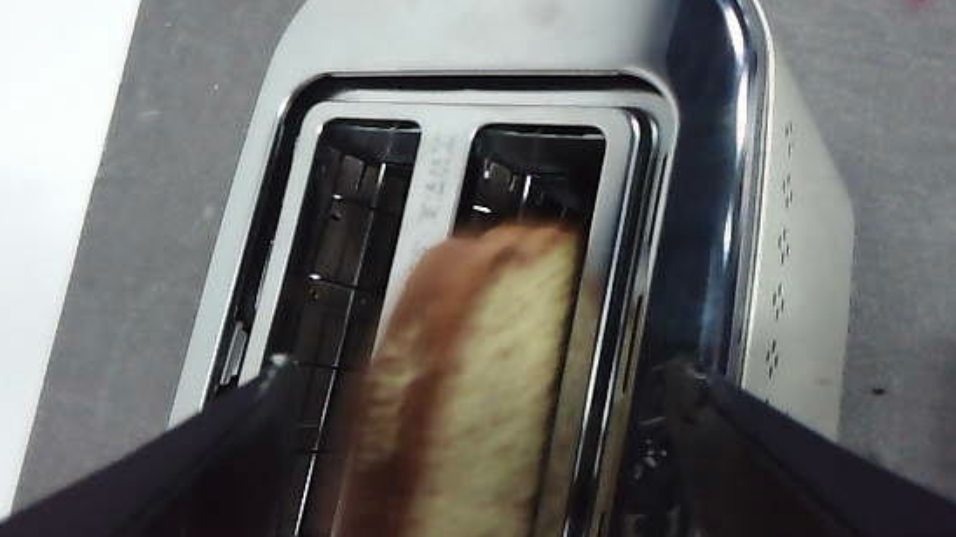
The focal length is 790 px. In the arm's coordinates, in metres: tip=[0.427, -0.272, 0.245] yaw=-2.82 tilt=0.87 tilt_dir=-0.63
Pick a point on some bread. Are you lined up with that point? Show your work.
Bread: pixel (438, 501)
Where the gripper would land if lowered vertically: (520, 388)
Error right in the image ≈ -0.009 m
Error up in the image ≈ -0.019 m
Image right, in the arm's axes = (cos(yaw), sin(yaw)) = (cos(-2.82), sin(-2.82)) = (-0.949, -0.316)
Image up, in the arm's axes = (-sin(yaw), cos(yaw)) = (0.316, -0.949)
Move = error right × image right + error up × image up = -0.009 × (-0.949, -0.316) + (-0.019) × (0.316, -0.949) = (0.003, 0.021) m
Goal = tip + move = (0.427, -0.272) + (0.003, 0.021) = (0.430, -0.251) m
Distance to move = √(0.003² + 0.021²) = 0.021 m
Lined up (within 0.02 m)? 0.021 ≥ 0.02, so no
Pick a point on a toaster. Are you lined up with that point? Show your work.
Toaster: pixel (585, 77)
Where the gripper would land if lowered vertically: (520, 388)
Error right in the image ≈ 0.001 m
Error up in the image ≈ 0.077 m
Image right, in the arm's axes = (cos(yaw), sin(yaw)) = (cos(-2.82), sin(-2.82)) = (-0.949, -0.316)
Image up, in the arm's axes = (-sin(yaw), cos(yaw)) = (0.316, -0.949)
Move = error right × image right + error up × image up = 0.001 × (-0.949, -0.316) + 0.077 × (0.316, -0.949) = (0.023, -0.073) m
Goal = tip + move = (0.427, -0.272) + (0.023, -0.073) = (0.450, -0.345) m
Distance to move = √(0.023² + (-0.073)²) = 0.077 m
Lined up (within 0.02 m)? 0.077 ≥ 0.02, so no
